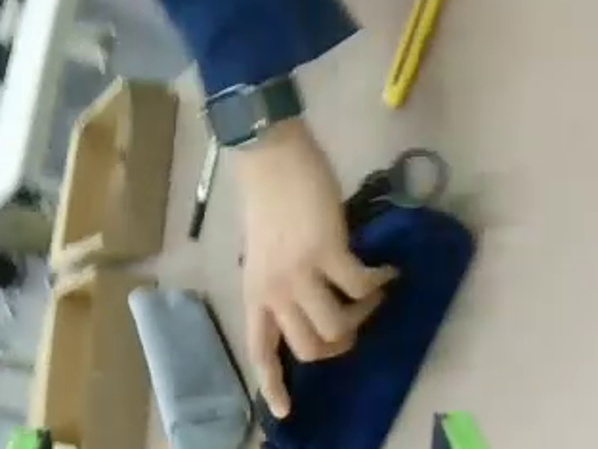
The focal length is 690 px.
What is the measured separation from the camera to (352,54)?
631mm

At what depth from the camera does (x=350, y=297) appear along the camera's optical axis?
433 mm

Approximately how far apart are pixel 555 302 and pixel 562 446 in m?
0.086

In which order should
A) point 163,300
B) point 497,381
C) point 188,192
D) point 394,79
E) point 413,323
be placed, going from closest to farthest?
point 497,381
point 413,323
point 394,79
point 163,300
point 188,192

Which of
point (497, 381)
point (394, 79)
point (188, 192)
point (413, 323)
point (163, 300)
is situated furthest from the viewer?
point (188, 192)

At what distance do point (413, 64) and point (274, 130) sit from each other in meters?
0.174

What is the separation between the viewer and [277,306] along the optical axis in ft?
1.431

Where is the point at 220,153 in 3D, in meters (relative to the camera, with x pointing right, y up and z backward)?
(-0.092, 0.084, -0.806)

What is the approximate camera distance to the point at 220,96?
427mm

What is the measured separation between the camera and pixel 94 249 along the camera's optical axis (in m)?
0.853

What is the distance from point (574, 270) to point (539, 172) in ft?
0.234

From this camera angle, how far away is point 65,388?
36.69 inches

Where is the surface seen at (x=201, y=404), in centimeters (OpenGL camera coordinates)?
(-8.6, -16.1, -59.7)

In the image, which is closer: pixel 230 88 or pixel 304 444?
pixel 230 88

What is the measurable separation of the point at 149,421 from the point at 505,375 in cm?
52.7

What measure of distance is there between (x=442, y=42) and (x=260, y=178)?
20.8 centimetres

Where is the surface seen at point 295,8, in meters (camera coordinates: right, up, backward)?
(0.000, 0.137, -0.423)

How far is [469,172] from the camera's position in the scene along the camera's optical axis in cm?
48.1

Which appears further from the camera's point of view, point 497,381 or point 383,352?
point 383,352

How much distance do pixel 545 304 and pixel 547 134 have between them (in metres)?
0.110

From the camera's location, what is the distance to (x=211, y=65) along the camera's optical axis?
42.6cm

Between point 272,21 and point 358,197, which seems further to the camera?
point 358,197

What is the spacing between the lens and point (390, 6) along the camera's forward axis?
0.595 m
